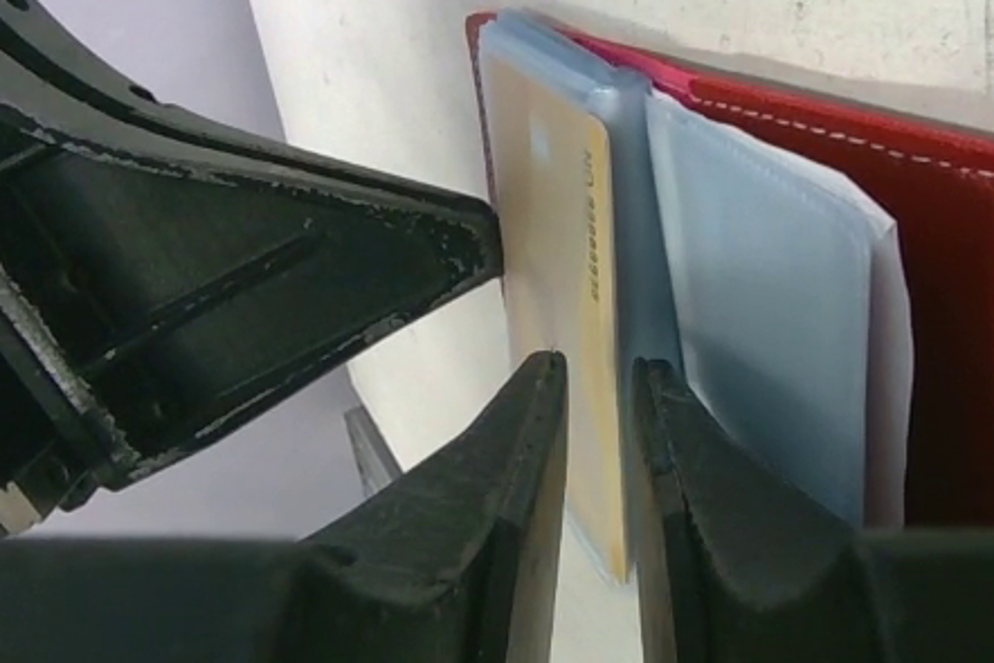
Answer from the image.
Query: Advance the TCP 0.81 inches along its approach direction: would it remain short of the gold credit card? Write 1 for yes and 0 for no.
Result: 1
